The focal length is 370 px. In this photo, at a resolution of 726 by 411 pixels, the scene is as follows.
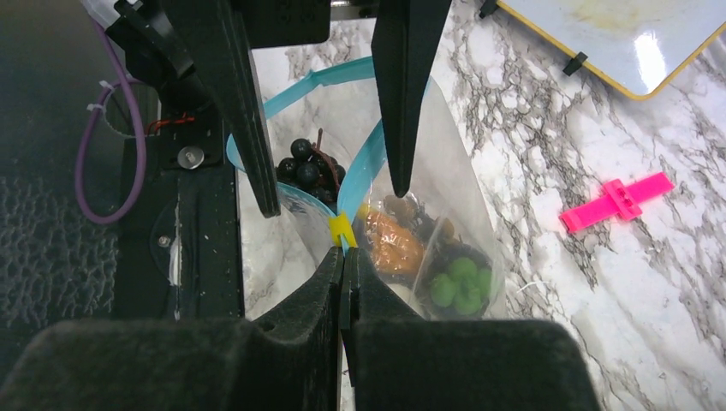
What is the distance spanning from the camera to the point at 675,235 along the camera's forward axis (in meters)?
0.439

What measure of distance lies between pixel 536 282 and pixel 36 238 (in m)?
0.535

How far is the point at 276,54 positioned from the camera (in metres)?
0.496

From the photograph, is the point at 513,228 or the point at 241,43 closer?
the point at 241,43

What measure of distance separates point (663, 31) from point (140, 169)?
2.005 feet

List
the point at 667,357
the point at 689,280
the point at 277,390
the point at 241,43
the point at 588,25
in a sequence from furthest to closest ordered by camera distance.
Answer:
the point at 588,25
the point at 689,280
the point at 667,357
the point at 241,43
the point at 277,390

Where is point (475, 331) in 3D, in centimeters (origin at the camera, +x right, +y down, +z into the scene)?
(1.0, 1.1, 3.3)

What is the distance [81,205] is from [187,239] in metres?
0.116

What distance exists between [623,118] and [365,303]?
55.8 cm

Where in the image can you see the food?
(399, 244)

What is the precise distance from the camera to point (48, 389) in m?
0.030

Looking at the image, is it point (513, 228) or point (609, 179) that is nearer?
point (513, 228)

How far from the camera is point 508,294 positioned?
1.309 ft

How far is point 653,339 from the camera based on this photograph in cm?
39.2

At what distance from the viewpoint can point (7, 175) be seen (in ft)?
1.337

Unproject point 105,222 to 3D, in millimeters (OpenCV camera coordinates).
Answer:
(-257, 14, 363)

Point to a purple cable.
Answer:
(140, 152)

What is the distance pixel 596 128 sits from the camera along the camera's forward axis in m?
0.488

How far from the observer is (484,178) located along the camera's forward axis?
0.448 metres
